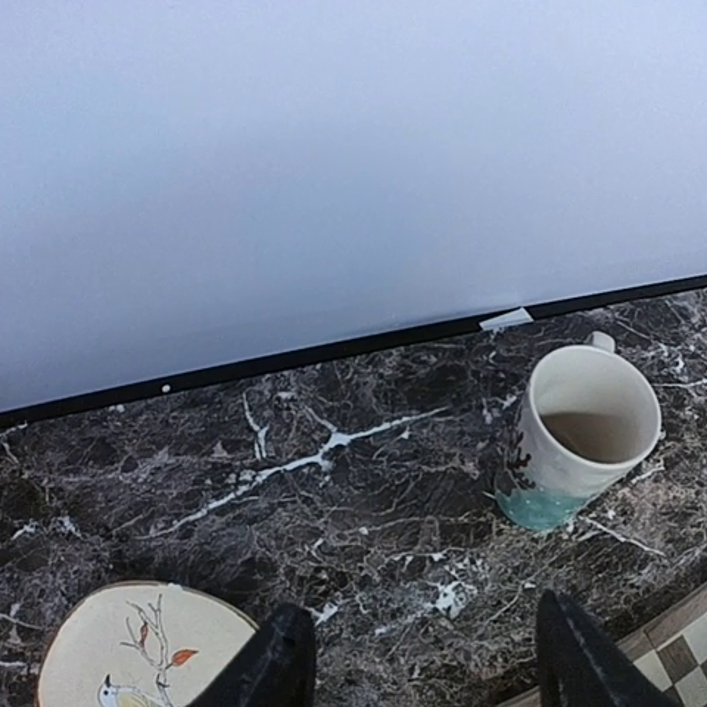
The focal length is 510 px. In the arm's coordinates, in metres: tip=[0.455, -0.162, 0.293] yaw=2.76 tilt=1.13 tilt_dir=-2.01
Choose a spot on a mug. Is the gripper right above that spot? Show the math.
Mug: pixel (589, 416)
Going straight down, the gripper lands at: (379, 690)
Gap right in the image ~ 0.148 m
Gap up in the image ~ 0.183 m
Image right, in the arm's axes = (cos(yaw), sin(yaw)) = (cos(2.76), sin(2.76)) = (-0.928, 0.372)
Image up, in the arm's axes = (-sin(yaw), cos(yaw)) = (-0.372, -0.928)
Move = gap right * image right + gap up * image up = 0.148 * (-0.928, 0.372) + 0.183 * (-0.372, -0.928) = (-0.205, -0.115) m
Target = tip + move = (0.455, -0.162) + (-0.205, -0.115) = (0.250, -0.277) m
Distance to move = sqrt((-0.205)**2 + (-0.115)**2) = 0.235 m
Lined up (within 0.02 m)? 0.235 >= 0.02, so no
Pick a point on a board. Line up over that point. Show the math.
Board: pixel (684, 651)
Going straight down, the gripper lands at: (379, 690)
Gap right in the image ~ 0.228 m
Gap up in the image ~ 0.007 m
Image right, in the arm's axes = (cos(yaw), sin(yaw)) = (cos(2.76), sin(2.76)) = (-0.928, 0.372)
Image up, in the arm's axes = (-sin(yaw), cos(yaw)) = (-0.372, -0.928)
Move = gap right * image right + gap up * image up = 0.228 * (-0.928, 0.372) + 0.007 * (-0.372, -0.928) = (-0.214, 0.078) m
Target = tip + move = (0.455, -0.162) + (-0.214, 0.078) = (0.241, -0.084) m
Distance to move = sqrt((-0.214)**2 + 0.078**2) = 0.228 m
Lined up before moving (within 0.02 m)? 0.228 >= 0.02, so no
